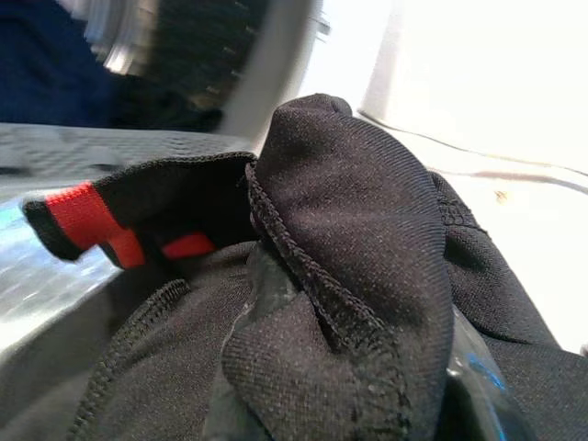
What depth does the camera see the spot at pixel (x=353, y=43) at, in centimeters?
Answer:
Around 32.6 cm.
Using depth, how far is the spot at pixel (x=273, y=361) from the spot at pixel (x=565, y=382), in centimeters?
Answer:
Around 6.2 cm.
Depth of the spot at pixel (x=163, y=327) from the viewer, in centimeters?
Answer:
Around 9.1 cm.
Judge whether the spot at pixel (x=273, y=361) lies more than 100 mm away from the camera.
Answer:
No.
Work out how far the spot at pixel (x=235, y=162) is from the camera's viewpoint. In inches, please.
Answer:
Around 4.0 in.
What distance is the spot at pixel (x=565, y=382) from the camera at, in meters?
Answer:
Around 0.074 m.
